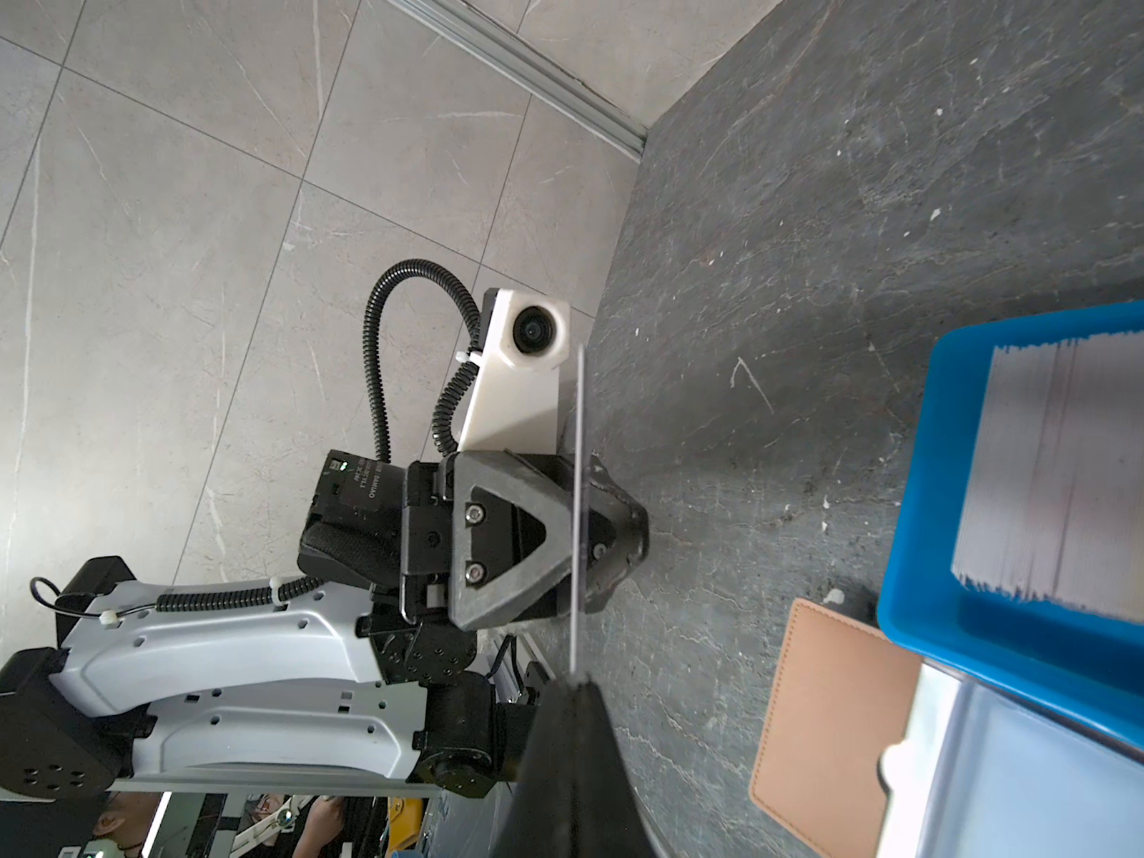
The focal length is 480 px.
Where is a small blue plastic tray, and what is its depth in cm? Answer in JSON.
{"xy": [1111, 656], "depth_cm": 17.5}
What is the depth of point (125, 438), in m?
0.573
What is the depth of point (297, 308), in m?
0.630
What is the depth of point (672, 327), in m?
0.522
